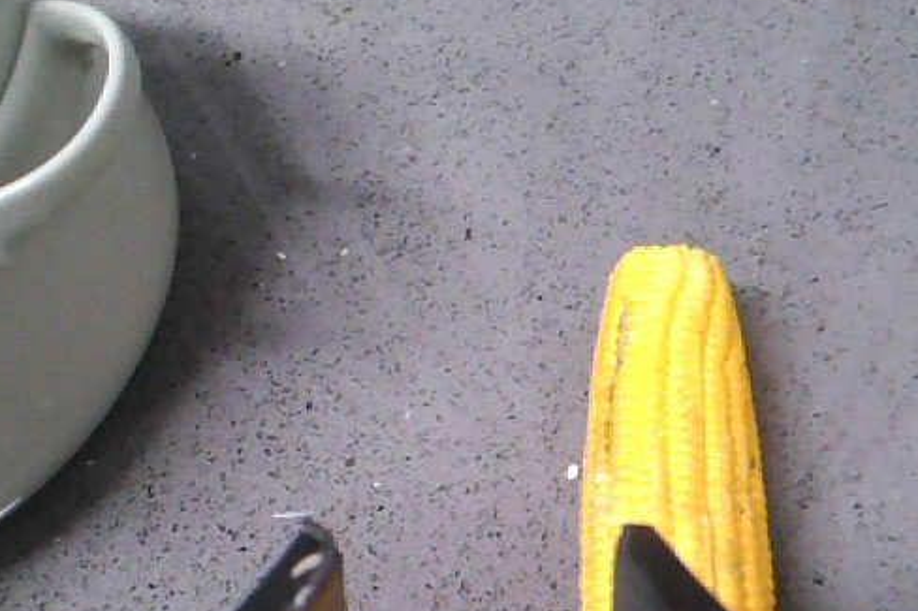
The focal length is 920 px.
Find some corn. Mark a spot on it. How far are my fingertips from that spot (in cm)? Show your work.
Where the fingertips would meet: at (479, 591), depth ≈ 11.7 cm
Corn: at (674, 465), depth ≈ 24.3 cm
Ahead = object depth - fingertip depth = 24.3 - 11.7 = 12.6 cm
Right of the fingertips ≈ 5.2 cm
Down from the fingertips ≈ 0.1 cm
Distance = √(ahead² + right² + down²) = √(12.6² + 5.2² + 0.1²) = 13.6 cm
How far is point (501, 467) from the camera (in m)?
0.30
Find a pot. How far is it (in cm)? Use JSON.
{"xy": [21, 200], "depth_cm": 22.3}
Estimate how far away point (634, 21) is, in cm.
38.8
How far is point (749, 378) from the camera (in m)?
0.27
